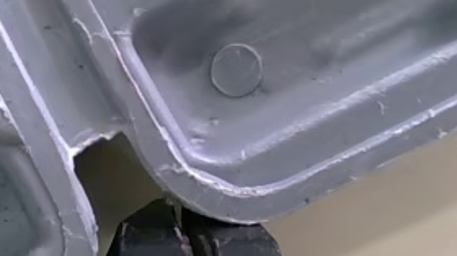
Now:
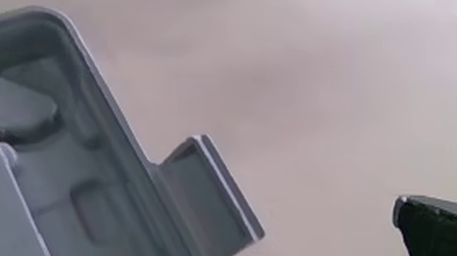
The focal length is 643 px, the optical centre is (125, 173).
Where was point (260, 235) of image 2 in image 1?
out of view
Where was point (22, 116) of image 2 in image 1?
out of view
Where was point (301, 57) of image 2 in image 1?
out of view
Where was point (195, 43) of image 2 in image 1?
out of view
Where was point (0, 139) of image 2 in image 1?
out of view
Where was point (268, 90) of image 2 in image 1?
out of view
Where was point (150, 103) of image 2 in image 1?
out of view
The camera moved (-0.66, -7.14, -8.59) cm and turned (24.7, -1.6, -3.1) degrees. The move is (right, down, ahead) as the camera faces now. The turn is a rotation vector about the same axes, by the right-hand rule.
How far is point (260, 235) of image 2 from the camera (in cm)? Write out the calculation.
In image 1: out of view, so can't triangulate
Estimated depth ≈ 19.0 cm
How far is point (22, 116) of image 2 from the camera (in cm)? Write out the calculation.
In image 1: out of view, so can't triangulate
Estimated depth ≈ 22.7 cm
